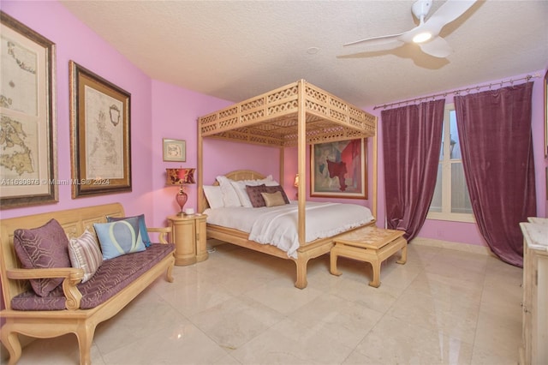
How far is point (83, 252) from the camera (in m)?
1.744
